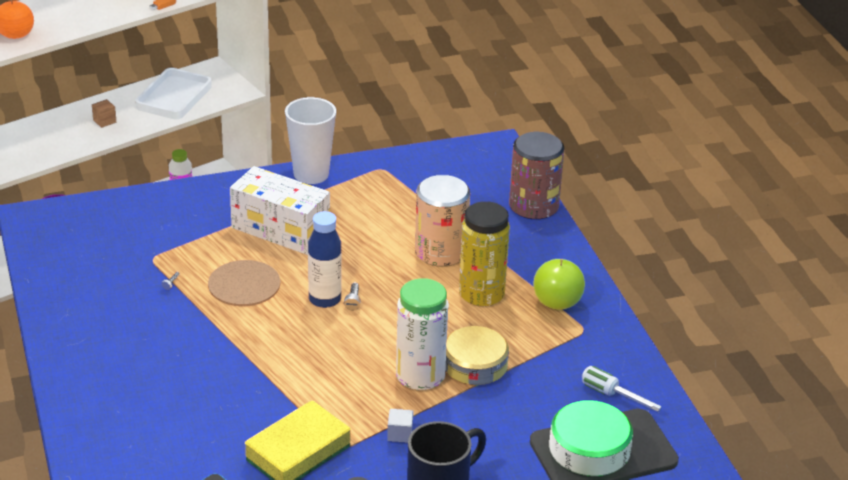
Input: The sponge at <298, 443> is how far from the camera?
A: 3.08 meters B: 2.07 meters C: 4.59 meters
Output: B
Input: Now find how far point <682, 71> is from the mug at <442, 451>.
A: 2.16 meters B: 0.88 meters C: 1.38 meters D: 3.38 meters
Output: A
Input: Compute the depth of the mug at <442, 451> in camera coordinates.
A: 2.07 meters B: 1.37 meters
Output: A
Input: Find the depth of point <682, 71>.
A: 2.62 meters B: 4.04 meters C: 6.25 meters D: 9.66 meters
Output: B
Input: For this image, is the jar at <421, 334> less than 3.1 meters away from the camera?
A: Yes B: No
Output: A
Input: What's the distance from my viewpoint to point <658, 312>?
A: 1.91 meters B: 3.31 meters
Output: B
Input: Estimate how far from the lens point <346, 291> is.
A: 1.17 meters B: 4.76 meters C: 2.36 meters D: 9.58 meters
Output: C
